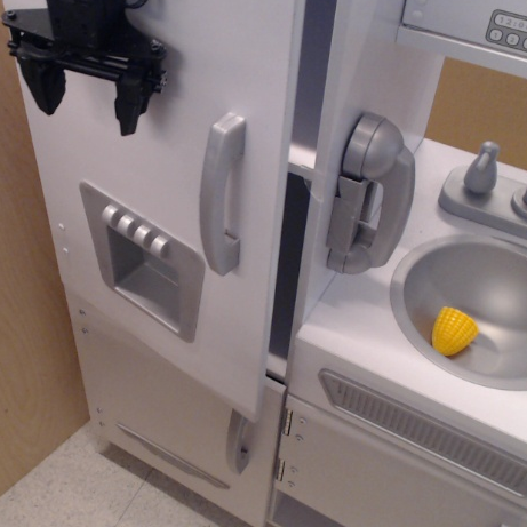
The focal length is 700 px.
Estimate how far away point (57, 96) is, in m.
0.47
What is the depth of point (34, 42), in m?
0.42
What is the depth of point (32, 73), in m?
0.43
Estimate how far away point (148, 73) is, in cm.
42.0
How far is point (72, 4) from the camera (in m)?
0.38
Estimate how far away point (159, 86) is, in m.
0.42
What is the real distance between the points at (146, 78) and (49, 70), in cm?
7.0
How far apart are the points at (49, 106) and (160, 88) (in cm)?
8.4
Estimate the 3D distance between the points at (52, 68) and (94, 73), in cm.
3.9
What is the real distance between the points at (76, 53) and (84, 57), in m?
0.02
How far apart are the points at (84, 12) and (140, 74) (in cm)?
5.0
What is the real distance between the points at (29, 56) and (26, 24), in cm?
1.9
